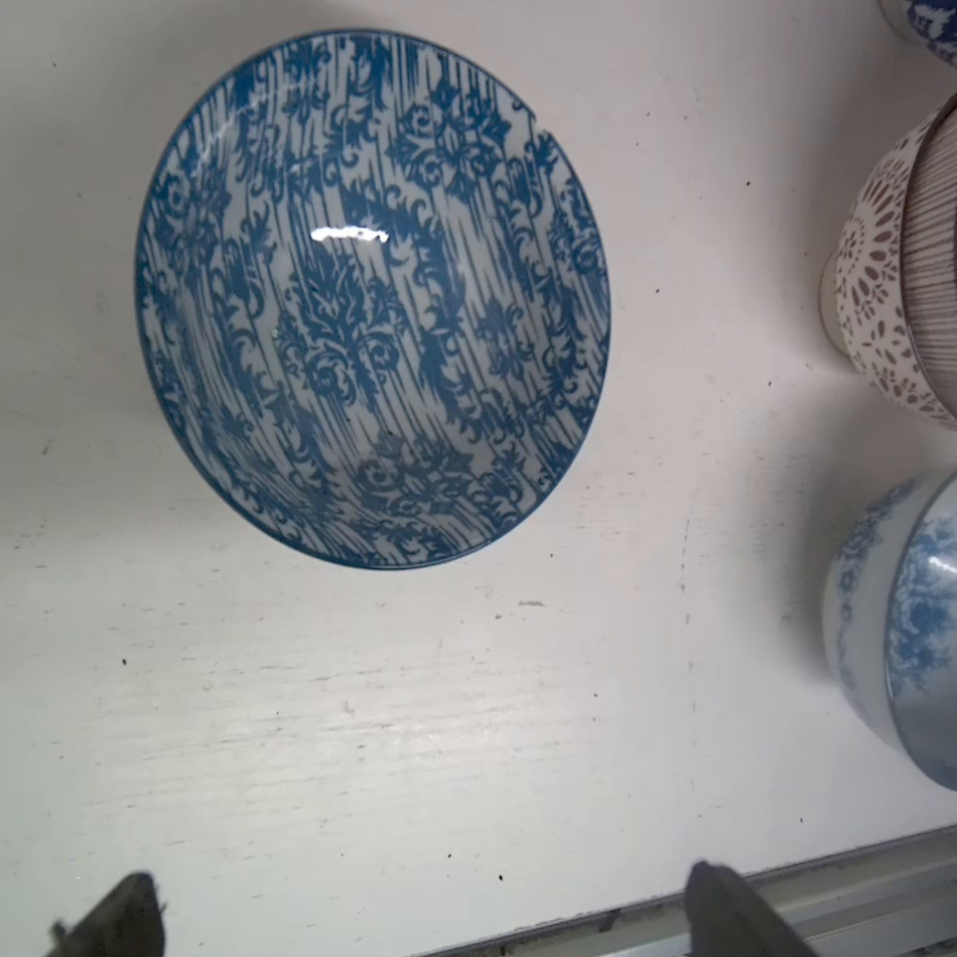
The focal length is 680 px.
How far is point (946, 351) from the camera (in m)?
0.212
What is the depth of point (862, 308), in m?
0.234
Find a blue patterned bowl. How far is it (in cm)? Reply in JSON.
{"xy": [376, 267], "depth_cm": 20.5}
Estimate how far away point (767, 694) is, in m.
0.286
